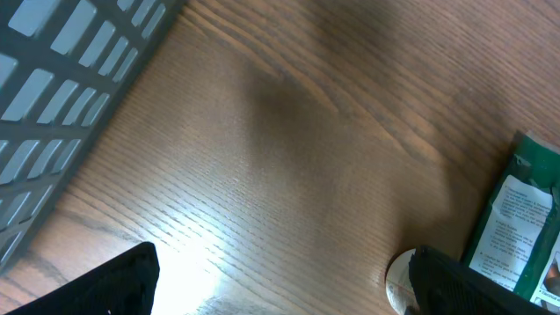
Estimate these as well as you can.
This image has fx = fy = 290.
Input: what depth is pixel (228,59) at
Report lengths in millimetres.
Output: about 253 mm
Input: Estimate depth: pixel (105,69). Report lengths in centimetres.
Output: about 17.2 cm
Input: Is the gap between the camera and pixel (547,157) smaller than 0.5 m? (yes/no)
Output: yes
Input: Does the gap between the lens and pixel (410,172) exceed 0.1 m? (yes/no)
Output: yes
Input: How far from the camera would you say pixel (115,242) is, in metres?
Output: about 0.245 m
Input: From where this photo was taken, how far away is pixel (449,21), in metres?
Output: about 0.273 m
